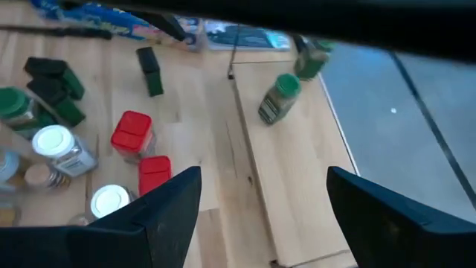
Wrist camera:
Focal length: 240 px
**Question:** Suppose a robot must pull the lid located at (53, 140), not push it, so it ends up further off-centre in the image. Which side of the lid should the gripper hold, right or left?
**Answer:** Left

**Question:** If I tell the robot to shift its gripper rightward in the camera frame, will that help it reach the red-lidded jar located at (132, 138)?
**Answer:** No

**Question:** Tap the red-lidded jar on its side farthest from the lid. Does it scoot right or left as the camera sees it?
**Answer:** Left

